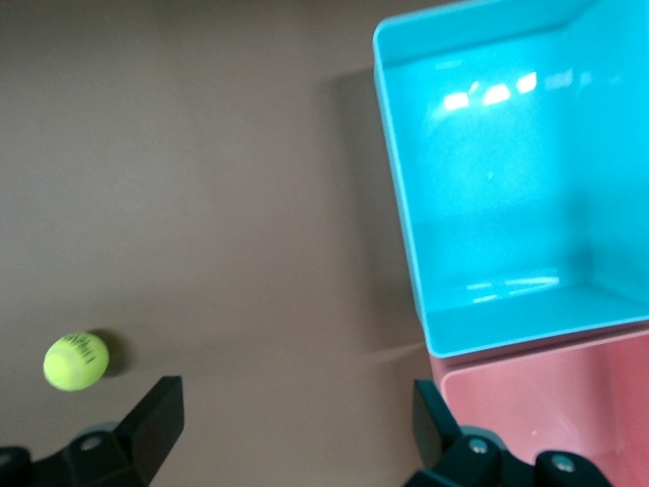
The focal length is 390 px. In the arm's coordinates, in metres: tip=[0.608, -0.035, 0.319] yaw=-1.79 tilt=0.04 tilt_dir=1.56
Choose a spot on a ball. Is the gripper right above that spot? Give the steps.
Ball: at (75, 362)
Spot straight below the gripper: (325, 261)
Error right in the picture ≈ -0.294 m
Error up in the picture ≈ -0.111 m
Picture right, in the arm's axes = (cos(yaw), sin(yaw)) = (cos(-1.79), sin(-1.79)) = (-0.217, -0.976)
Picture up, in the arm's axes = (-sin(yaw), cos(yaw)) = (0.976, -0.217)
Move = error right * picture right + error up * picture up = -0.294 * (-0.217, -0.976) + (-0.111) * (0.976, -0.217) = (-0.045, 0.311) m
New position = tip + move = (0.608, -0.035) + (-0.045, 0.311) = (0.563, 0.276) m
Distance to move = sqrt((-0.045)^2 + 0.311^2) = 0.314 m
Lined up (within 0.02 m)? 0.314 >= 0.02, so no
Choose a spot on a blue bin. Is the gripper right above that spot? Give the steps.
Blue bin: at (514, 100)
Spot straight below the gripper: (325, 261)
Error right in the picture ≈ 0.221 m
Error up in the picture ≈ 0.186 m
Picture right, in the arm's axes = (cos(yaw), sin(yaw)) = (cos(-1.79), sin(-1.79)) = (-0.217, -0.976)
Picture up, in the arm's axes = (-sin(yaw), cos(yaw)) = (0.976, -0.217)
Move = error right * picture right + error up * picture up = 0.221 * (-0.217, -0.976) + 0.186 * (0.976, -0.217) = (0.134, -0.256) m
New position = tip + move = (0.608, -0.035) + (0.134, -0.256) = (0.742, -0.291) m
Distance to move = sqrt(0.134^2 + (-0.256)^2) = 0.289 m
Lined up (within 0.02 m)? 0.289 >= 0.02, so no
